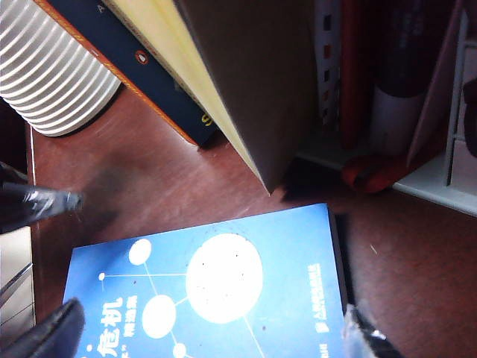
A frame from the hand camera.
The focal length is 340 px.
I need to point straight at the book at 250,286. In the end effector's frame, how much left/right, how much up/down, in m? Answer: 0.012m right, 0.096m down.
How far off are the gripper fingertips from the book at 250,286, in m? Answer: 0.133m.
